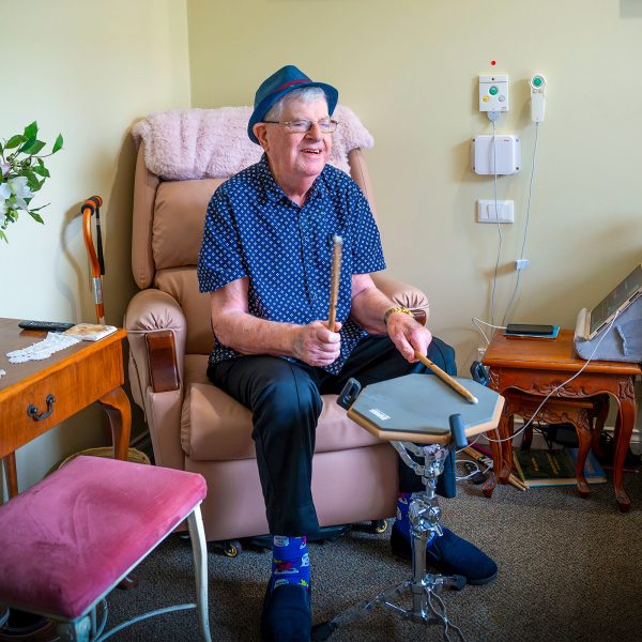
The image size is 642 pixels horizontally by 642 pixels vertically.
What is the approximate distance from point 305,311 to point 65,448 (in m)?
0.82

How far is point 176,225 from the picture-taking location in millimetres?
2361

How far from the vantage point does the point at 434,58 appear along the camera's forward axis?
2.46 metres

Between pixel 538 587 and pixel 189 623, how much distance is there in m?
0.79

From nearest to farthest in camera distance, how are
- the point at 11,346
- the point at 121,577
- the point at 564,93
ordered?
the point at 121,577
the point at 11,346
the point at 564,93

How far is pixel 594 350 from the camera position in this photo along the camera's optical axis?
2.12 m

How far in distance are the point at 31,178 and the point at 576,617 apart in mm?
1425

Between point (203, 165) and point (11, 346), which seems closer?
point (11, 346)

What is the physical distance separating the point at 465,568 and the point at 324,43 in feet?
5.46

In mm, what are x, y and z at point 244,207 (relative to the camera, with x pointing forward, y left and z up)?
(1954, 188, 281)

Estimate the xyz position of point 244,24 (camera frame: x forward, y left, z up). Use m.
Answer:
(2.62, 0.25, 0.98)

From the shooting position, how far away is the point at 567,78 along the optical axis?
7.72 feet

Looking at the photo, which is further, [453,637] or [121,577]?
[453,637]

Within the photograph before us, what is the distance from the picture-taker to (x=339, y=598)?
1.81 metres

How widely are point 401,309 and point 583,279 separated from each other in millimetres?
859

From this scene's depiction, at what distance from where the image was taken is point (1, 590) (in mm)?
1198

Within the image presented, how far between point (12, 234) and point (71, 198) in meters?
0.28

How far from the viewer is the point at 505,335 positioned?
2.37 metres

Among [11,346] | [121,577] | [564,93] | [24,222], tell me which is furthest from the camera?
[564,93]

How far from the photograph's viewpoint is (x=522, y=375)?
85.8 inches

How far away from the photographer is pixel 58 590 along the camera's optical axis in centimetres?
117

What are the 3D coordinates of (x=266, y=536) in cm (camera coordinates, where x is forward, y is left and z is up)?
(201, 14, -55)
